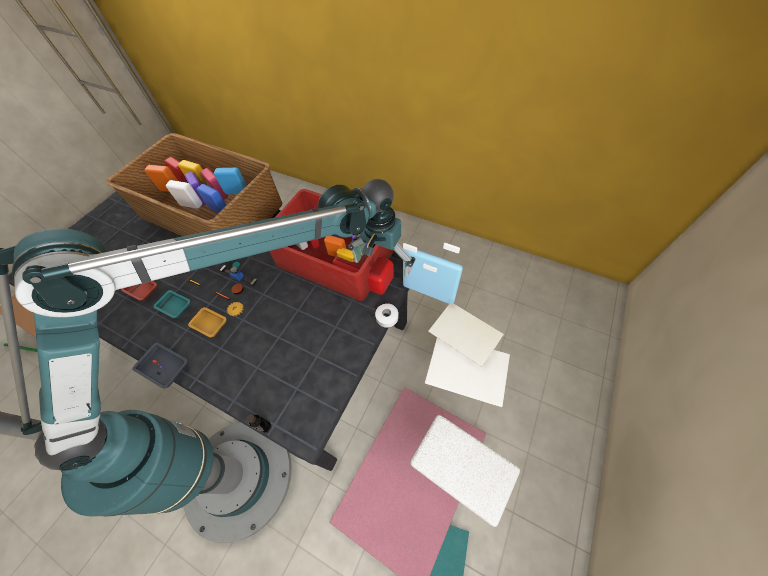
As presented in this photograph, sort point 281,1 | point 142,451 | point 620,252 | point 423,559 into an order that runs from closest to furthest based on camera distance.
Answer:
1. point 142,451
2. point 423,559
3. point 281,1
4. point 620,252

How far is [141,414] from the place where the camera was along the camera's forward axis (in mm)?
1086

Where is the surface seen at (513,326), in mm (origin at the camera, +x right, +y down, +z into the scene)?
(857, 255, 2219)

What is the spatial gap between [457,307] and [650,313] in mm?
1253

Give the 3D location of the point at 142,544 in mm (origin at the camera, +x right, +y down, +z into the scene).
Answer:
(-1210, 1286, 1680)

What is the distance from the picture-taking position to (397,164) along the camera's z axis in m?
2.444

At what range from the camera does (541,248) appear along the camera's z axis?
244.6 centimetres

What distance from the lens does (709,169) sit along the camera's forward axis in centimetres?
159.8

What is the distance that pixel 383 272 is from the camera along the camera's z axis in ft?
4.809

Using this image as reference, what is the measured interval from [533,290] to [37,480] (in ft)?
10.476

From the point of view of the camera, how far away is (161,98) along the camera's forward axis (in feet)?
10.202

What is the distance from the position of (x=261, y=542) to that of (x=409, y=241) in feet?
6.797

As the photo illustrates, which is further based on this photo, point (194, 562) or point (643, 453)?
point (194, 562)

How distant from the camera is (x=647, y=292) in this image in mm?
2026

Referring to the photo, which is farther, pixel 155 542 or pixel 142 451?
pixel 155 542

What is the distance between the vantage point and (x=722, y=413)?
1.152 m

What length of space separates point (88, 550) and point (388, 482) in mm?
1533

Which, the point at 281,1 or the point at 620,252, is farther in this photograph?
the point at 620,252

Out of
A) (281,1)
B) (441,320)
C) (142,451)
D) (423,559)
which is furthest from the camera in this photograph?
(281,1)

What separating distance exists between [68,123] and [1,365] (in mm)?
1878

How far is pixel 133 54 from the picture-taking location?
2.812 metres

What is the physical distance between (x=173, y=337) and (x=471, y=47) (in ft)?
6.451

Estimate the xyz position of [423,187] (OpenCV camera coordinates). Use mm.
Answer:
(295, -751, 2503)
